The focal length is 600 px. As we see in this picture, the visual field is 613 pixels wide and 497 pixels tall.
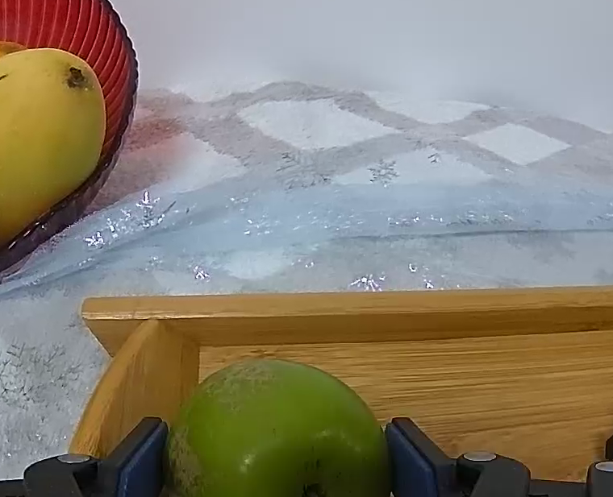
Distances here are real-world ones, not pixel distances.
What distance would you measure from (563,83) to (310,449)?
49.8 centimetres

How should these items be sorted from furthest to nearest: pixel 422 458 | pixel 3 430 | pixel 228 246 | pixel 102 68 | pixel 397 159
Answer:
1. pixel 397 159
2. pixel 102 68
3. pixel 228 246
4. pixel 3 430
5. pixel 422 458

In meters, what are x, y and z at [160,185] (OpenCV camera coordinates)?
(-0.078, -0.034, 0.313)

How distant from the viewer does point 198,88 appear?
49.1 cm

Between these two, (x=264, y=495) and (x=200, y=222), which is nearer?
(x=264, y=495)

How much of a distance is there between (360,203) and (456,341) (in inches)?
4.00

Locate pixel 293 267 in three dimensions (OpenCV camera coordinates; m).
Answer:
(-0.006, 0.008, 0.276)

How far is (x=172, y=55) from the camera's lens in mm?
485

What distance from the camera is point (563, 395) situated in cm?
21.1

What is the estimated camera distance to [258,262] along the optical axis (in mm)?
275

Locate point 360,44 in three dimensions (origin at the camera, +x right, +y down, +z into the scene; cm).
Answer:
(4.7, -17.3, 48.8)

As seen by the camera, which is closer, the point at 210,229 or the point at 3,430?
the point at 3,430

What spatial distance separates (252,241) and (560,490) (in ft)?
0.679

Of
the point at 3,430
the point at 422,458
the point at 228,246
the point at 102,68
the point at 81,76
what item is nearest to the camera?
the point at 422,458

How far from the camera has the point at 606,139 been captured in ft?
1.561

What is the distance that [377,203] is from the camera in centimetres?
30.8

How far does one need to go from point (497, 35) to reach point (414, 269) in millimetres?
304

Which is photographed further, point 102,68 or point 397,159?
point 397,159

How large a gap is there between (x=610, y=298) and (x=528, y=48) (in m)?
0.332

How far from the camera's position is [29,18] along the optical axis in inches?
12.74

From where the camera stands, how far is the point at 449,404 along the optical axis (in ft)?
0.677

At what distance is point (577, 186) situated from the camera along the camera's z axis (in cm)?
34.6

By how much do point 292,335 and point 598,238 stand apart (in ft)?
0.661
